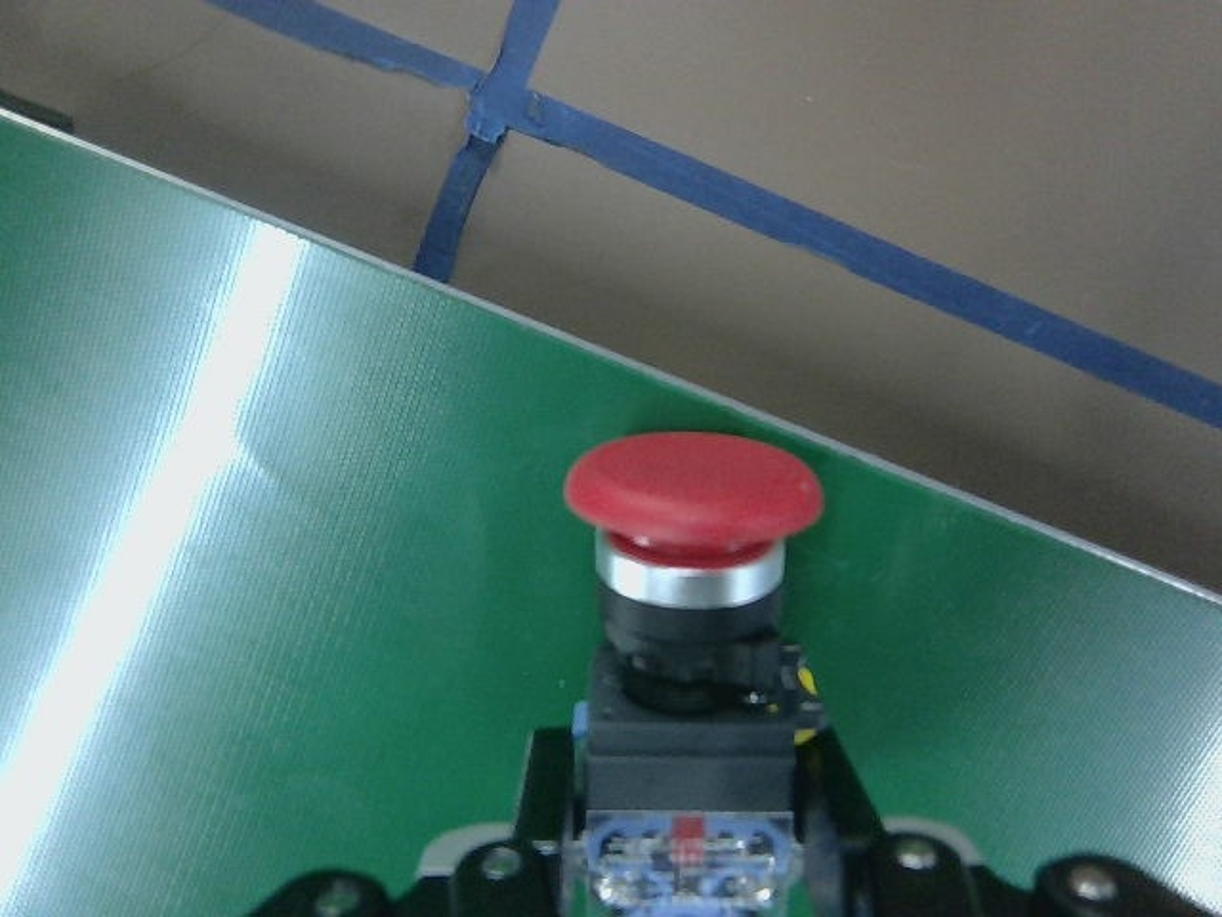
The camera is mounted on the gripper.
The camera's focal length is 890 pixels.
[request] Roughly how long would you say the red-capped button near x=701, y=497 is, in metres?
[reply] Estimated 0.041 metres.
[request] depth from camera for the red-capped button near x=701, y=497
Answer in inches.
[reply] 5.3 inches or so.
